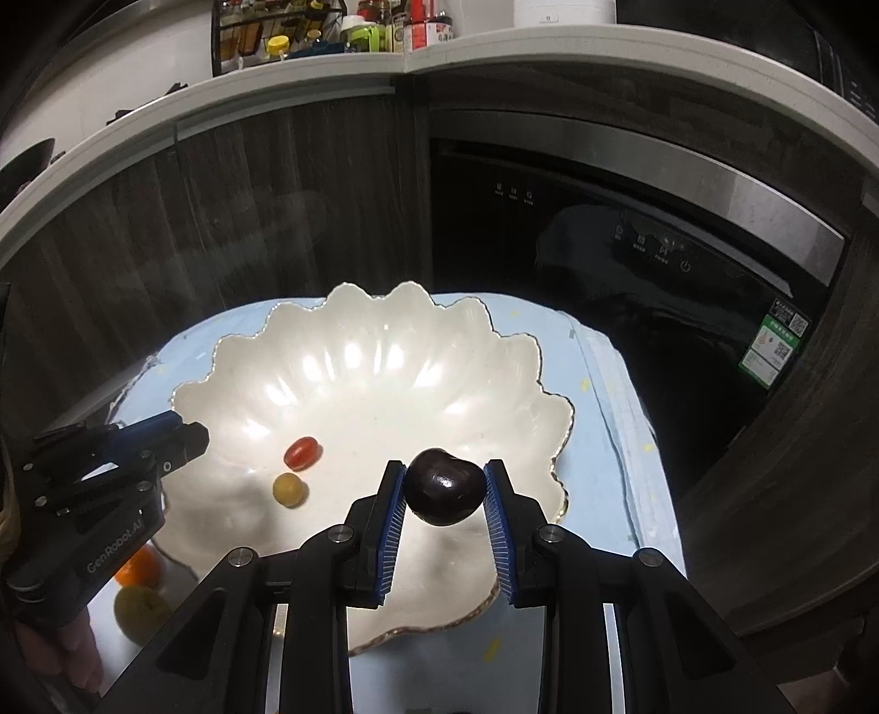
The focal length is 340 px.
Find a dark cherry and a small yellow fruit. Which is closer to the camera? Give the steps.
Dark cherry: at (444, 486), depth ≈ 10.7 cm
Small yellow fruit: at (289, 490), depth ≈ 20.3 cm
Compare the depths: 10.7 < 20.3
Answer: dark cherry
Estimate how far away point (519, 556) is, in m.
0.073
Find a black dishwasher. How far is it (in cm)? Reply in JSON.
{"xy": [631, 247], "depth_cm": 30.0}
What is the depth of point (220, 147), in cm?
32.1
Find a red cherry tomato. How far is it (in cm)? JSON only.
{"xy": [301, 452], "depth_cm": 22.7}
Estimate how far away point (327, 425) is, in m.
0.264
